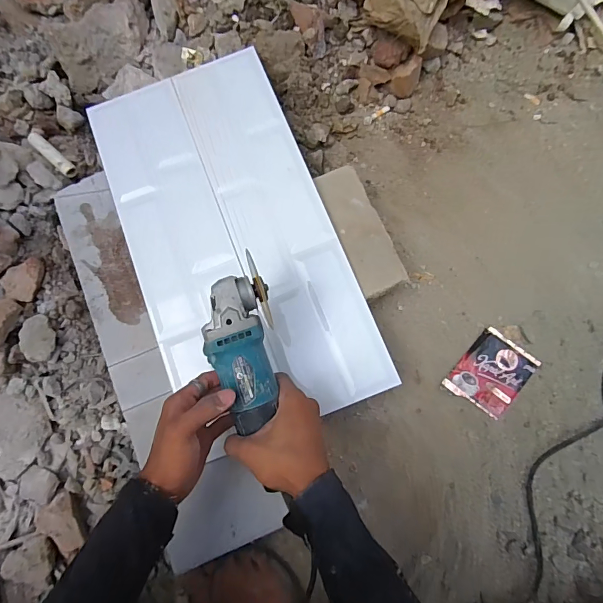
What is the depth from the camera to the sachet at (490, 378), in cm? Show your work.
Edges: (514, 343), (468, 401)
True size parallel to the image plane: about 11.0 cm
Size in pixels = sqrt((514 - 468)^2 + (401 - 343)^2) = 74 px
Focal length: about 390 px
Depth = focal length * true size / size in pixels = 390 * 11.0 / 74 = 58.0 cm
